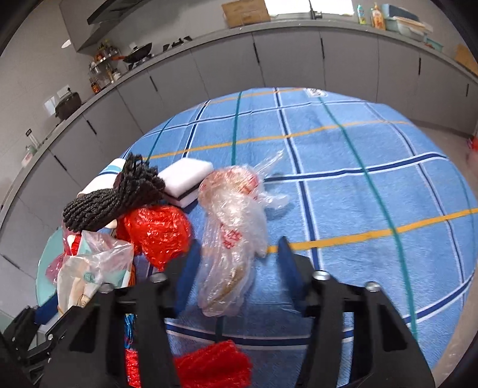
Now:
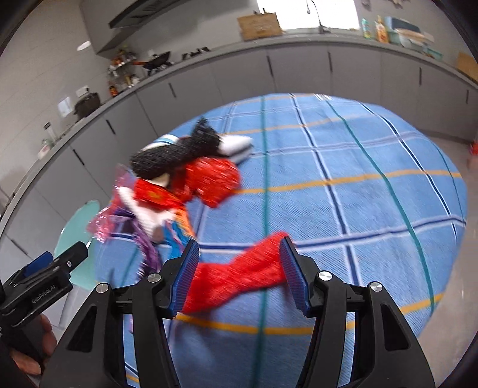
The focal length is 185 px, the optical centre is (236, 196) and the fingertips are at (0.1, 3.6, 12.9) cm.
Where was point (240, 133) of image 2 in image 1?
[205, 150]
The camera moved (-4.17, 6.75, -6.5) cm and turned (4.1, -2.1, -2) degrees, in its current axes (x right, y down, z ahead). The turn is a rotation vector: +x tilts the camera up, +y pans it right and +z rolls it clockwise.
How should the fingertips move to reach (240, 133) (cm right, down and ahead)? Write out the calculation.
Same point in image 1: (205, 150)
Lens distortion: small
Corrected for the turn = (205, 150) rotated by (-4.1, 2.1, 2) degrees = (214, 163)
Shift in y = 163 - 133 = 30 px
Pixels from centre = 163 - 196 = -33 px
Depth = (focal length * move down - pixels from centre * move ahead) / shift = (185 * 6.75 - (-33) * (-6.5)) / 30 = (1248.75 - 214.5) / 30 = 1034.25 / 30 = 34.5 cm
Right of the camera: about 0.9 cm
Down from the camera: about -12.2 cm
Offset = (right, down, depth) - fingertips = (0.9, -12.2, 34.5) - (0.1, 3.6, 12.9) = (0.8, -15.8, 21.6) cm
Between the fingers? no
